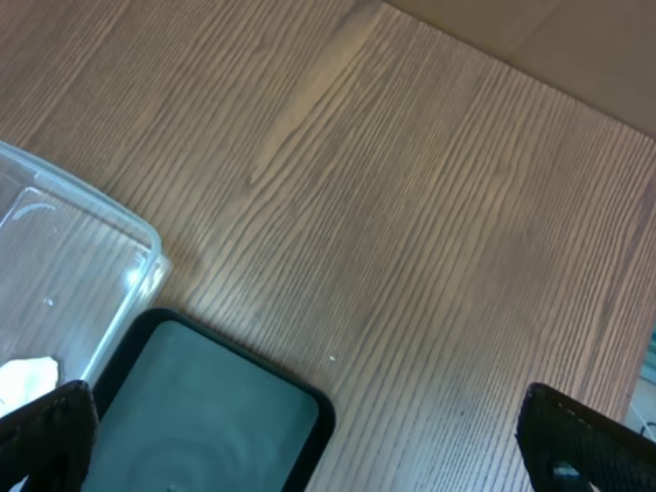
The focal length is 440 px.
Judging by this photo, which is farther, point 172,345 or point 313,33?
point 313,33

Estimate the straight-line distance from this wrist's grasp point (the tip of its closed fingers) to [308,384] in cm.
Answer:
31.6

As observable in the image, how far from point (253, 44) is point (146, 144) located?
0.505ft

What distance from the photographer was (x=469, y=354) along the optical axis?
1.380ft

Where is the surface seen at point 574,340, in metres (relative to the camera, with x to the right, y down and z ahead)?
(0.235, 0.091, 0.434)

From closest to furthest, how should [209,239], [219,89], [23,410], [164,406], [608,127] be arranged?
[23,410], [164,406], [209,239], [219,89], [608,127]

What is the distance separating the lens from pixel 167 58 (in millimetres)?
446

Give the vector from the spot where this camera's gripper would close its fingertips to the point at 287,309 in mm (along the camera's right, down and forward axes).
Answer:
(-33, 24, 315)

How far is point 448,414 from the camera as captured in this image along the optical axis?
1.337 feet

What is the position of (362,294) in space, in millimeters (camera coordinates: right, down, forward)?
(32, 46, 421)

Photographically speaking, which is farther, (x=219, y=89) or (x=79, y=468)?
(x=219, y=89)

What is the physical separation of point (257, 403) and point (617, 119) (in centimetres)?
47.5

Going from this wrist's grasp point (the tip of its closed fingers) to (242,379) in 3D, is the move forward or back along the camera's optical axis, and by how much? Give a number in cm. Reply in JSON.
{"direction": "forward", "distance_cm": 29.7}

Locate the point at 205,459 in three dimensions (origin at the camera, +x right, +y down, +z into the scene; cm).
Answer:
(-10.5, 18.4, 37.5)

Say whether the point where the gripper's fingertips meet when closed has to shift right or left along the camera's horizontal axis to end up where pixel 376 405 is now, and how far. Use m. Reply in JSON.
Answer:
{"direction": "right", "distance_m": 0.048}

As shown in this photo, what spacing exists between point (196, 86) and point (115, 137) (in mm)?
95

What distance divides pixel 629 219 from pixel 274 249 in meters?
0.364

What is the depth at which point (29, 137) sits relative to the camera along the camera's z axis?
1.359ft

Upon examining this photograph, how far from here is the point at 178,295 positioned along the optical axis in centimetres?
40.1

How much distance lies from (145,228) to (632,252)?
0.476 meters

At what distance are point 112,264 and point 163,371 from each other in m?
0.109

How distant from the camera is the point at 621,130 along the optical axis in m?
0.488

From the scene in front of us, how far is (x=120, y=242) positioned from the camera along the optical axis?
404 millimetres

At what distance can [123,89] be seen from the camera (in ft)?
1.425

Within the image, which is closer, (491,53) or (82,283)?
(82,283)

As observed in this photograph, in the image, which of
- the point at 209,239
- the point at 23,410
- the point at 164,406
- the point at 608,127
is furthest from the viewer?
the point at 608,127

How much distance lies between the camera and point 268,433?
1.263ft
